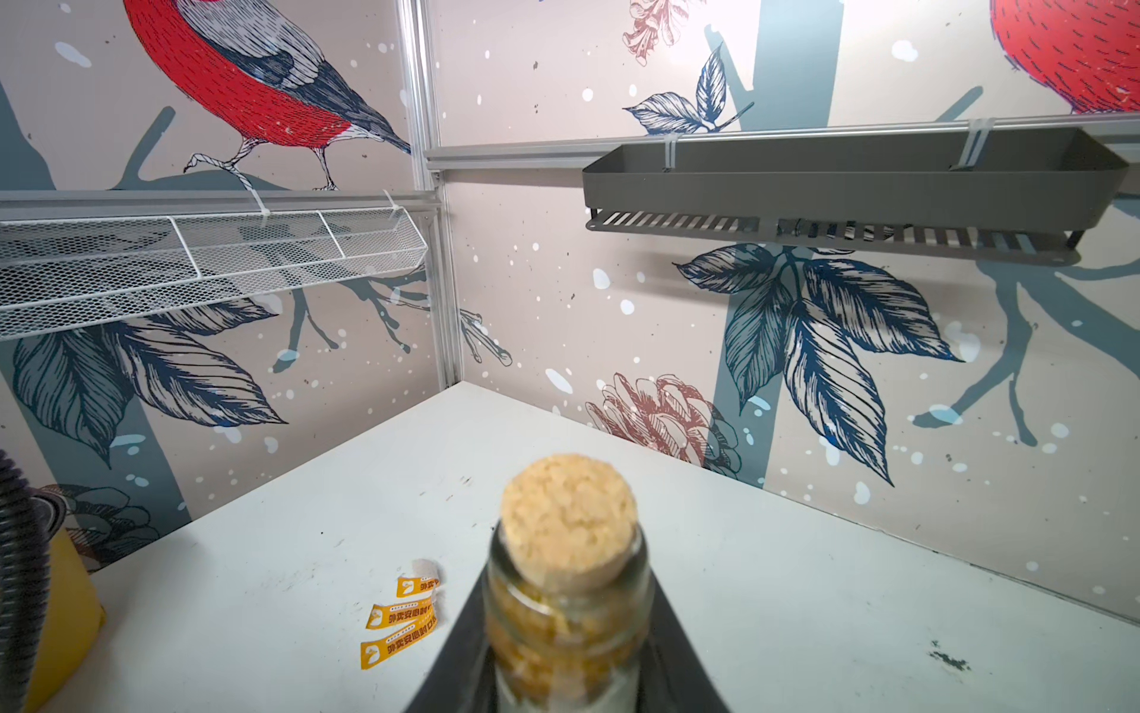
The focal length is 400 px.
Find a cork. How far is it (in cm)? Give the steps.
Location: (567, 513)
Edge pixels: (501, 523), (637, 523)
Apparent size = 637 - 501 = 136 px
Actual size ≈ 2.2 cm
Distance from the camera = focal length * actual size / apparent size = 400 * 2.2 / 136 = 6.5 cm
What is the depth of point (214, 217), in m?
0.472
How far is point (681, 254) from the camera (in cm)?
57.4
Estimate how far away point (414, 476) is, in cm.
57.8
